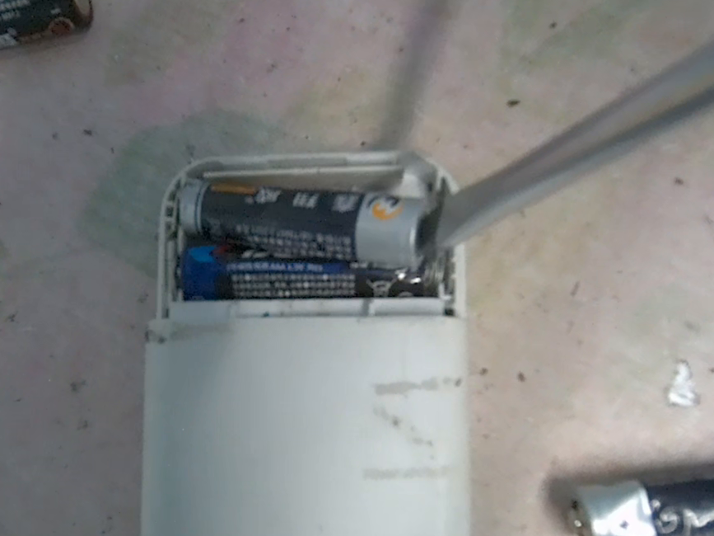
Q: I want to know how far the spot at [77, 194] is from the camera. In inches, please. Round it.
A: About 5 in.
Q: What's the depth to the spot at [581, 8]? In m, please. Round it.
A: 0.11 m or so.
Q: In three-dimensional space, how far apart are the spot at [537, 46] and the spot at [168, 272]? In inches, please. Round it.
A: Roughly 3 in in a straight line.
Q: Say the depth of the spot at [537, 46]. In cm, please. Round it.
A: 11 cm from the camera.
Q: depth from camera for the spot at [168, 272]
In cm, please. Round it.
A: It's about 10 cm away.
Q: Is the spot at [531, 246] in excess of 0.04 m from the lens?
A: yes
